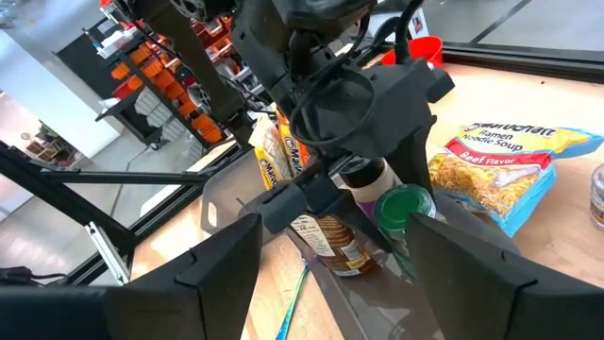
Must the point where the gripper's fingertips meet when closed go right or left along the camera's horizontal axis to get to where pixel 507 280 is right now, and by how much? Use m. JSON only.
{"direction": "right", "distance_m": 0.030}

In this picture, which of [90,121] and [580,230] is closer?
[580,230]

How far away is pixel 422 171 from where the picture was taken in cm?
24.3

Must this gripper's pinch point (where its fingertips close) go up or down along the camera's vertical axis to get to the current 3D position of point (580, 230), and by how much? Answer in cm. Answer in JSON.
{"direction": "down", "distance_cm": 3.1}

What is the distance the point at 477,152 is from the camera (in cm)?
30.9

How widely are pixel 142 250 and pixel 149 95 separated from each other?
2.185 m

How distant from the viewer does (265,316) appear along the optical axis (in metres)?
0.367

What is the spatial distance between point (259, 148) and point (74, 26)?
5.148 metres

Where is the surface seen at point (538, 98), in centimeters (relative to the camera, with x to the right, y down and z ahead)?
(29.1, -9.1, 37.5)

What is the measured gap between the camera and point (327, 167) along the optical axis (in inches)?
8.63

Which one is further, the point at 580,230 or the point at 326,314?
the point at 326,314

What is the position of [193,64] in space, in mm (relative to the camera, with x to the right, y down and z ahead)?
(-184, -180, 511)

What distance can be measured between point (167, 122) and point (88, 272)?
2130mm

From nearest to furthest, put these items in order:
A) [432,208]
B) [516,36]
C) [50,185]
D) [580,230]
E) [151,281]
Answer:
1. [151,281]
2. [432,208]
3. [580,230]
4. [50,185]
5. [516,36]

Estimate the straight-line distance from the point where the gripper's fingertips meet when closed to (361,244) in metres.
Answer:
0.209

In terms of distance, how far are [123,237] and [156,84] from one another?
2.050 meters

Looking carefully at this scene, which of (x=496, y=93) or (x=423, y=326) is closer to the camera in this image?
(x=423, y=326)

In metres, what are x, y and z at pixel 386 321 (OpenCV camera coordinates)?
(0.079, 0.142, 0.289)

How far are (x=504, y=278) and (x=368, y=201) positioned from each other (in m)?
0.245

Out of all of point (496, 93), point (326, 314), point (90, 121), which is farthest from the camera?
point (90, 121)

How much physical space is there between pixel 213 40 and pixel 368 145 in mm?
2221

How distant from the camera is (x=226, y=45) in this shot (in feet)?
6.860

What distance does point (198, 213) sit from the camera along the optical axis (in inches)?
25.23

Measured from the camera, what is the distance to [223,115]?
62.4 cm

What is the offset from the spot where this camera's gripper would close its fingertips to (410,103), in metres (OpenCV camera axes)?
(0.049, -0.057, 0.062)

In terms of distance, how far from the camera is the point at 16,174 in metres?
0.543

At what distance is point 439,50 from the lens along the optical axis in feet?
1.629
